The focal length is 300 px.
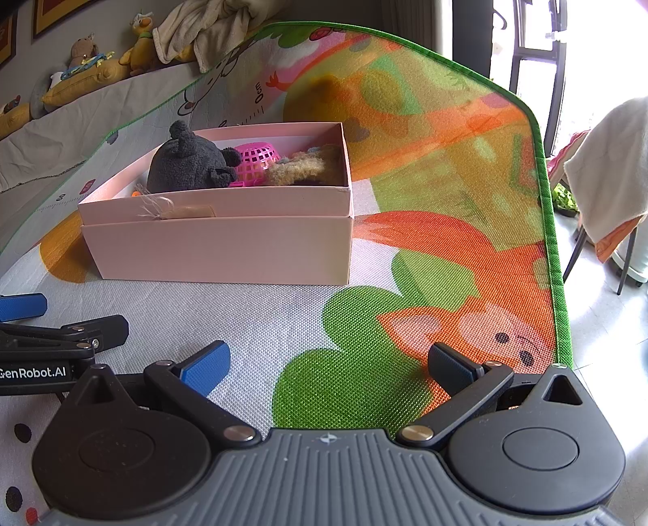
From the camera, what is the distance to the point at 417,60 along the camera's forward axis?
31.7cm

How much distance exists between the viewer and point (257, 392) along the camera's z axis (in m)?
0.135

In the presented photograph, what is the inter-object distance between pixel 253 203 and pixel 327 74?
32.0cm

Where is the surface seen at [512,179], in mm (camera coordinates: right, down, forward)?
(197, -100, 269)

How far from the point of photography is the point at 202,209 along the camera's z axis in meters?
0.162

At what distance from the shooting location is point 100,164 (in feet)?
1.931

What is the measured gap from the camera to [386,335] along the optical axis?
16.3cm

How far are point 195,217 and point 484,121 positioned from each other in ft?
1.096

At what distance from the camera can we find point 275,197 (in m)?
0.157

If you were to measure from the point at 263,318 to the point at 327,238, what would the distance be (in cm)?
6.0

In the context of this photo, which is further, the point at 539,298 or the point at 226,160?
the point at 226,160

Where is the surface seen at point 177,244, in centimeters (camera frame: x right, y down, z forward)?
(-9.5, -1.7, 17.5)

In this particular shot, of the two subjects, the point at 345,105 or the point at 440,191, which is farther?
the point at 345,105

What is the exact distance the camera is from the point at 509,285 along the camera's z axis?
19.2 centimetres

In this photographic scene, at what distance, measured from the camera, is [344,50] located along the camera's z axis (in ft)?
1.154

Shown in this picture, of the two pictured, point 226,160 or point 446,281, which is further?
point 226,160

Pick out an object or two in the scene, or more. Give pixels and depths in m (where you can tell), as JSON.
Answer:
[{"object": "pink plastic mesh basket", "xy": [259, 161]}, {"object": "crumpled beige cloth", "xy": [202, 32], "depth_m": 0.681}, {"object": "grey sofa ledge", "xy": [60, 134]}]

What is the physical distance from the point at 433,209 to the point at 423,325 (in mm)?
143
